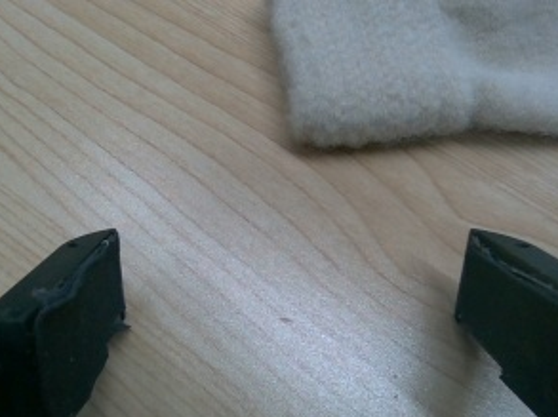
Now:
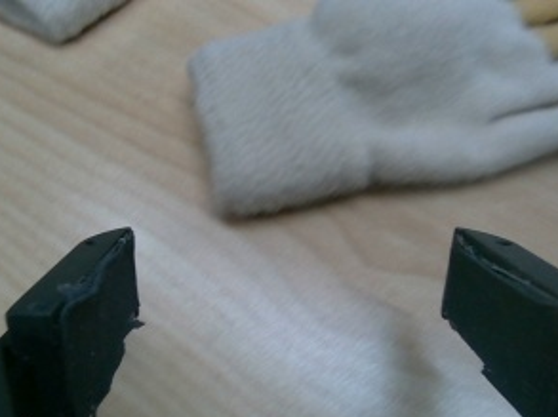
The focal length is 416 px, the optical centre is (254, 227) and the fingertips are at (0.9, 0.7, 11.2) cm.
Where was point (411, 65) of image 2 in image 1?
[526, 0]
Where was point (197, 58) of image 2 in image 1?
out of view
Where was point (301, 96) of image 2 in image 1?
[400, 19]
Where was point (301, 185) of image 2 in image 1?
[395, 117]
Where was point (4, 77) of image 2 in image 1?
out of view
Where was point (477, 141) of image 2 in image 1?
out of view
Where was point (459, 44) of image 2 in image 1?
out of view
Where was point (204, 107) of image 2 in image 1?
[284, 22]
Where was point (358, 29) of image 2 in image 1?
out of view
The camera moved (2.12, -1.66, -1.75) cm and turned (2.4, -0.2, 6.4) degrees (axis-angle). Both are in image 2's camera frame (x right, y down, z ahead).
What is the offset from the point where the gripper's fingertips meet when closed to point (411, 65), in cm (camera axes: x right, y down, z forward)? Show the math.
Same point in image 1: (526, 0)
Lens distortion: small
Without the rotation = (526, 0) rotated by (-2.4, 0.2, -6.4) degrees = (496, -6)
Parallax in x = 496 - 411 = 85 px
Pixels from centre = 496 - 254 = 242 px
Depth = (focal length · move right - pixels from centre · move ahead) / parallax = (416 · 2.12 - 242 · (-1.75)) / 85 = (881.92 - (-423.5)) / 85 = 1305.42 / 85 = 15.4 cm
Right of the camera = (x - centre x) · depth / focal length = (411 - 254) · 15.4 / 416 = 5.8 cm
Down from the camera = (y - centre y) · depth / focal length = (65 - 227) · 15.4 / 416 = -6.0 cm
Offset = (right, down, depth) - fingertips = (5.8, -6.0, 15.4) - (0.9, 0.7, 11.2) = (4.9, -6.7, 4.2) cm
Between the fingers? no
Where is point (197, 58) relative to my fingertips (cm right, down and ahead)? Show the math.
Same point in image 1: out of view, so can't triangulate
Depth by eye ≈ 16.1 cm
Right of the camera = (x - centre x) · depth / focal length = (197 - 254) · 16.1 / 416 = -2.2 cm
Down from the camera = (y - centre y) · depth / focal length = (58 - 227) · 16.1 / 416 = -6.5 cm
Offset = (right, down, depth) - fingertips = (-2.2, -6.5, 16.1) - (0.9, 0.7, 11.2) = (-3.1, -7.2, 4.9) cm
Between the fingers? no
